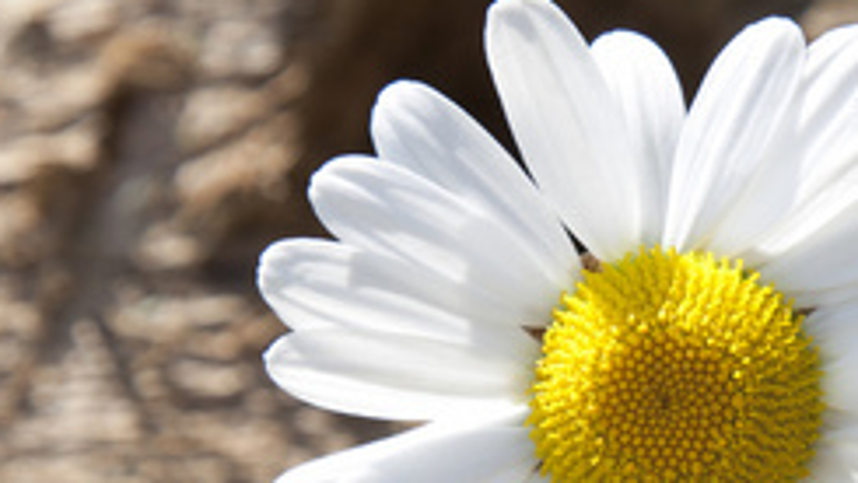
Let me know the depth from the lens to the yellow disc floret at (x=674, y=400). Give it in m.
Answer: 0.152 metres
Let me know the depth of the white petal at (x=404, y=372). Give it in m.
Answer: 0.155 metres
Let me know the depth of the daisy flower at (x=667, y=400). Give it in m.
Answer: 0.152 metres
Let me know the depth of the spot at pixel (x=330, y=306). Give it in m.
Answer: 0.152 metres
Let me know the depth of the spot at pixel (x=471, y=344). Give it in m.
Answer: 0.155 metres
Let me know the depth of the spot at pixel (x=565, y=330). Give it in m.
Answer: 0.155 metres
